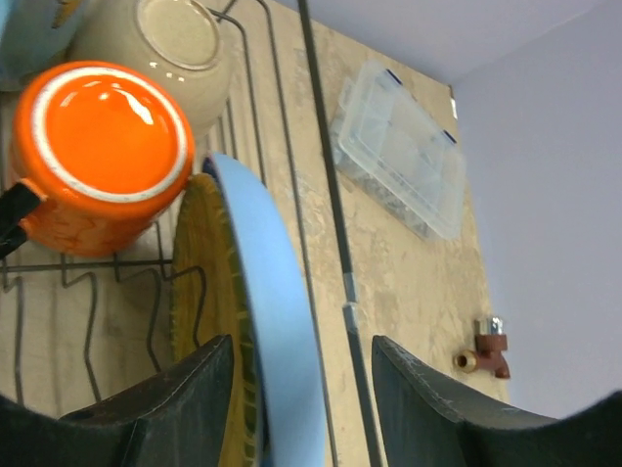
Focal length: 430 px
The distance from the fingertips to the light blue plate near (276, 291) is two centimetres.
